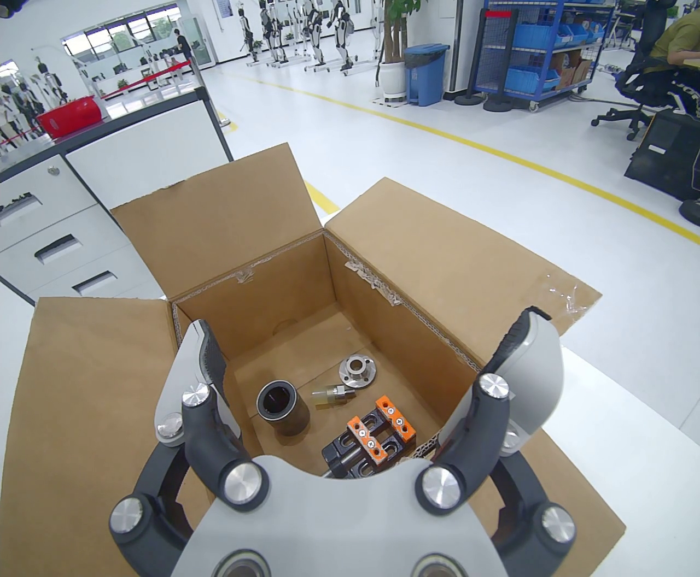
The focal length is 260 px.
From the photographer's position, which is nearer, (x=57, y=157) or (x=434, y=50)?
(x=57, y=157)

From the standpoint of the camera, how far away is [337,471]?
1.008 ft

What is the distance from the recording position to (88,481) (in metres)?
0.176

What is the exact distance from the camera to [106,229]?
0.686 metres

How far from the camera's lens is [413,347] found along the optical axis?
1.028ft

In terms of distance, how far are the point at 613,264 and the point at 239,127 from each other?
353.4cm

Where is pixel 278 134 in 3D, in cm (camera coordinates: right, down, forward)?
(-65.3, -171.8, 273.7)

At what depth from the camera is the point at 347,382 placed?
391 millimetres

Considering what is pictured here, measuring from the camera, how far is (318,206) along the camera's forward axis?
5.992ft

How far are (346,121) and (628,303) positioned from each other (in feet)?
9.611

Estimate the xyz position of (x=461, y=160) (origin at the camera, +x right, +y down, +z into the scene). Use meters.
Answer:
(0.979, -1.093, 2.060)

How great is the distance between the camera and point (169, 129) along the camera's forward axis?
0.622 m

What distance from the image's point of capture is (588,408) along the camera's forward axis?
327 mm

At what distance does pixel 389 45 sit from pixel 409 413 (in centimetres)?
381.4

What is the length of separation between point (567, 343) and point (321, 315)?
1.077m

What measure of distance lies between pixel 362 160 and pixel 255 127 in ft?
5.034

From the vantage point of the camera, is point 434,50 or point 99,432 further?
point 434,50

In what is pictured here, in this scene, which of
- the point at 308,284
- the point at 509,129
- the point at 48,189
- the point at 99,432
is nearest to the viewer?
the point at 99,432

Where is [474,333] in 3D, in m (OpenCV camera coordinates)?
(0.120, 0.034, 0.237)

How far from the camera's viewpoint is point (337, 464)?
0.310 m

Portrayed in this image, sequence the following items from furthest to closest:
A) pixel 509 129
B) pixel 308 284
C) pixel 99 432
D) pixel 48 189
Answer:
pixel 509 129
pixel 48 189
pixel 308 284
pixel 99 432

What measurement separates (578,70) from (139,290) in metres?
4.566

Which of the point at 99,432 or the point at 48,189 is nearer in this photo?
the point at 99,432
